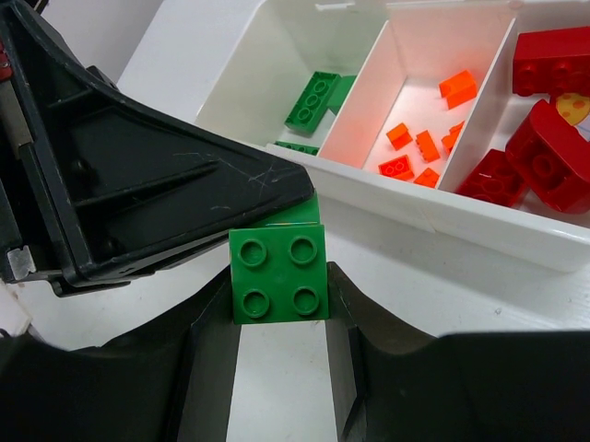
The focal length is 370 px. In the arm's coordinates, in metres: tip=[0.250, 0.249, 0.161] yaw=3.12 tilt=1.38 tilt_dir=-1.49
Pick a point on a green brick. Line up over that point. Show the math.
Green brick: at (279, 273)
Spot straight below the gripper: (283, 270)
Offset right in the picture ≈ 0.010 m
Offset up in the picture ≈ -0.009 m
Picture right, in the arm's axes = (cos(yaw), sin(yaw)) = (cos(3.12), sin(3.12)) = (-1.000, 0.022)
Picture up, in the arm's axes = (-sin(yaw), cos(yaw)) = (-0.022, -1.000)
Move = offset right × picture right + offset up × picture up = 0.010 × (-1.000, 0.022) + (-0.009) × (-0.022, -1.000) = (-0.010, 0.009) m
New position = tip + move = (0.250, 0.249) + (-0.010, 0.009) = (0.240, 0.258) m
Length of the move = √((-0.010)² + 0.009²) = 0.013 m
Lined up before moving (within 0.02 m)? 0.013 < 0.02, so yes
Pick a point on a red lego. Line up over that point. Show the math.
Red lego: at (494, 183)
Spot straight below the gripper: (283, 270)
Offset right in the picture ≈ 0.088 m
Offset up in the picture ≈ 0.075 m
Picture right, in the arm's axes = (cos(yaw), sin(yaw)) = (cos(3.12), sin(3.12)) = (-1.000, 0.022)
Picture up, in the arm's axes = (-sin(yaw), cos(yaw)) = (-0.022, -1.000)
Move = offset right × picture right + offset up × picture up = 0.088 × (-1.000, 0.022) + 0.075 × (-0.022, -1.000) = (-0.090, -0.073) m
New position = tip + move = (0.250, 0.249) + (-0.090, -0.073) = (0.160, 0.176) m
Length of the move = √((-0.090)² + (-0.073)²) = 0.116 m
Lined up before moving (within 0.02 m)? 0.116 ≥ 0.02, so no
